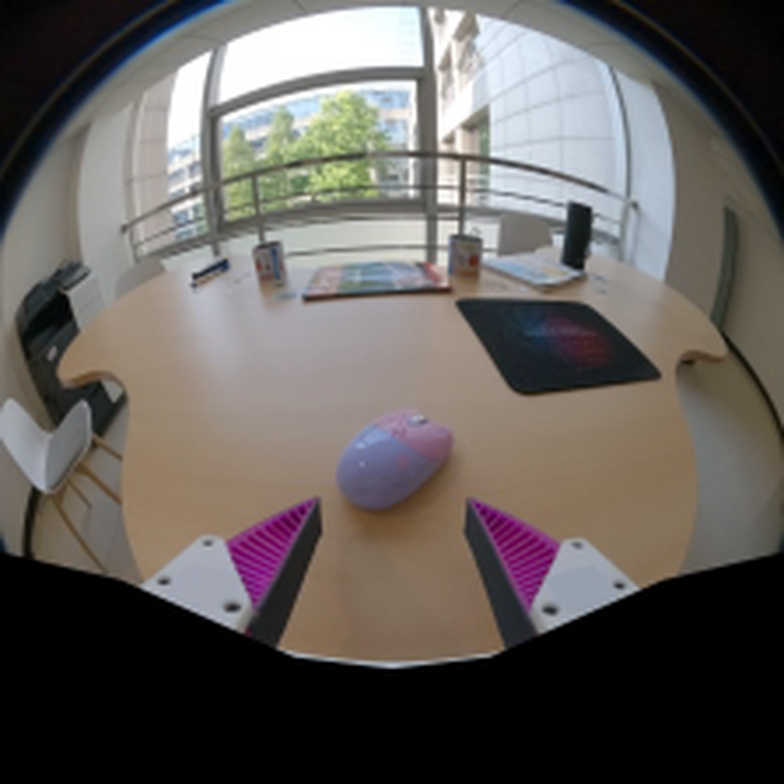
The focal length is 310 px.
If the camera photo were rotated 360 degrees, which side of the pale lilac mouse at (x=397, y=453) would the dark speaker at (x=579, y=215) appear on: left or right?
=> right
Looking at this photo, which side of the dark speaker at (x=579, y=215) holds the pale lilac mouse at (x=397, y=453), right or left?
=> left
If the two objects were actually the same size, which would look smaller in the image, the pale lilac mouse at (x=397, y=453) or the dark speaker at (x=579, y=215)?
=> the dark speaker
